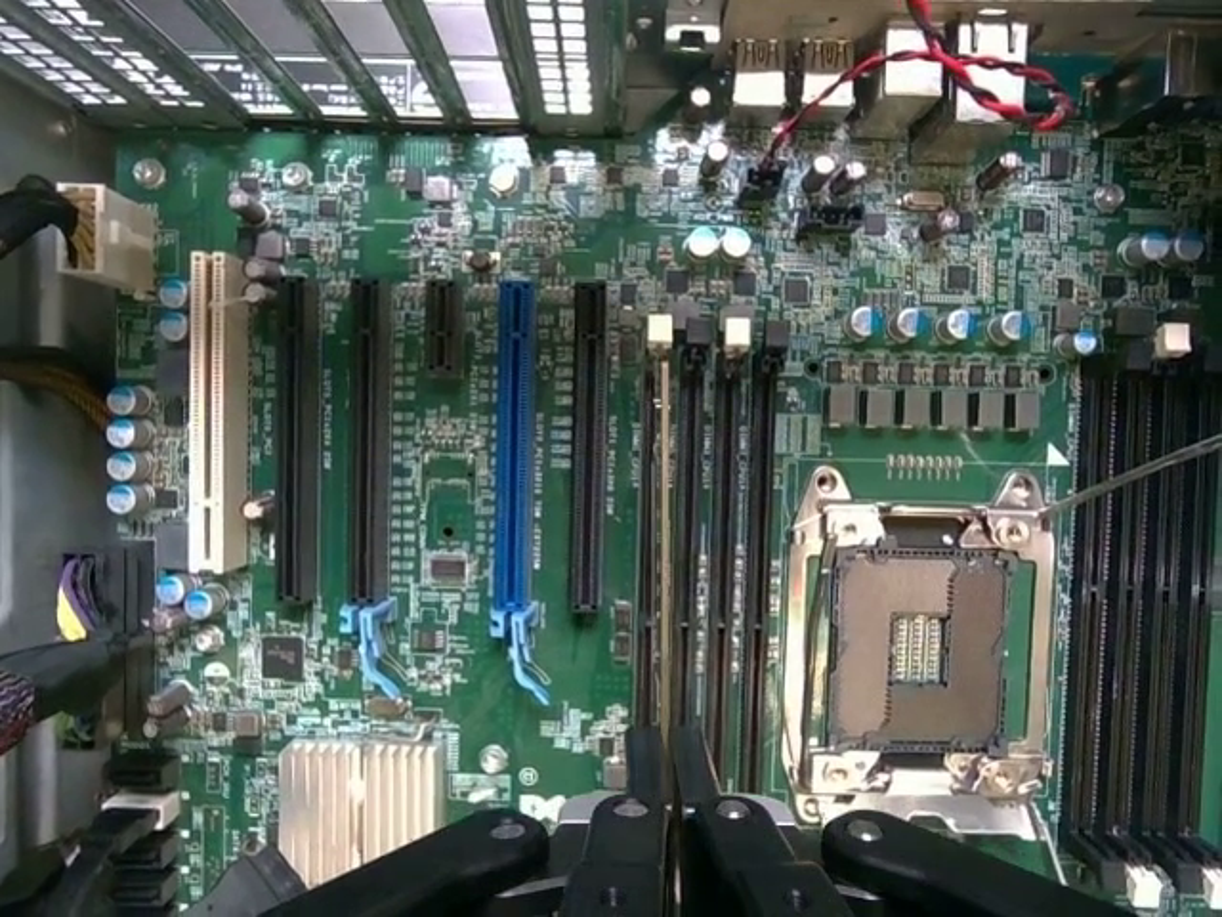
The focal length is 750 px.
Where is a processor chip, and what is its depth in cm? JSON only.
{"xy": [919, 616], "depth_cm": 21.6}
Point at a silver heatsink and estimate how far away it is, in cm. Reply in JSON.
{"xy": [358, 797], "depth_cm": 21.2}
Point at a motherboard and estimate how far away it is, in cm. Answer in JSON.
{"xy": [531, 447], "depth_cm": 21.3}
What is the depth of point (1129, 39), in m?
0.190
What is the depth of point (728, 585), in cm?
21.3
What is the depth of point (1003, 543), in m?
0.211
